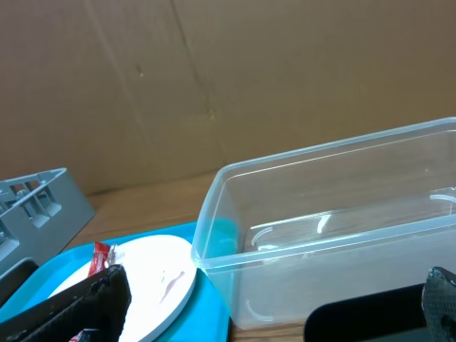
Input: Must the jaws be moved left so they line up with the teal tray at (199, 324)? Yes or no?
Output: yes
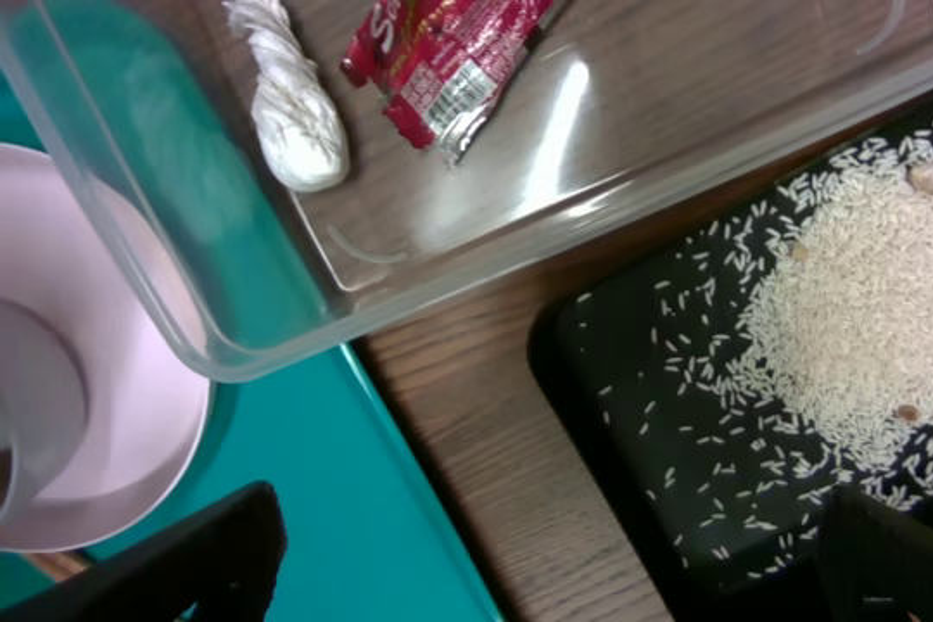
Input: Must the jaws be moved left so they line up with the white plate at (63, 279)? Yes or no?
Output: yes
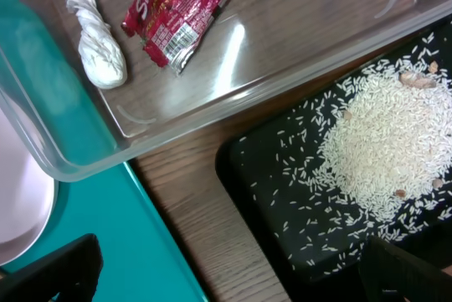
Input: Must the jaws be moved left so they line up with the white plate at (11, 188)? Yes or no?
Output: yes
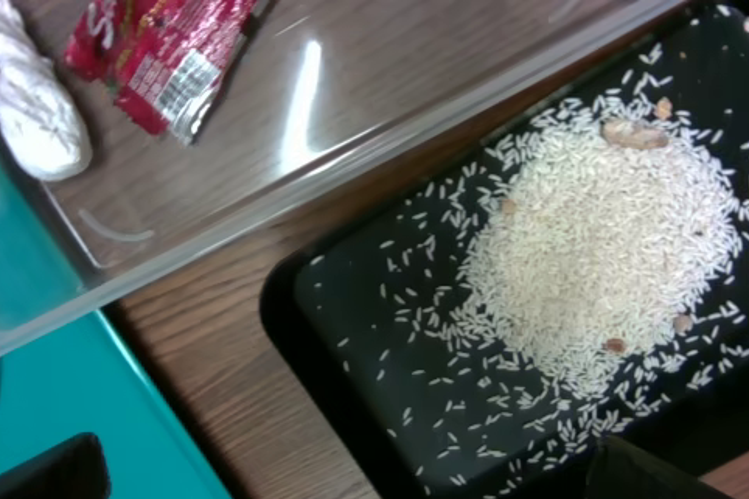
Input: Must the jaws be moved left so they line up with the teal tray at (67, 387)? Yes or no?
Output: yes
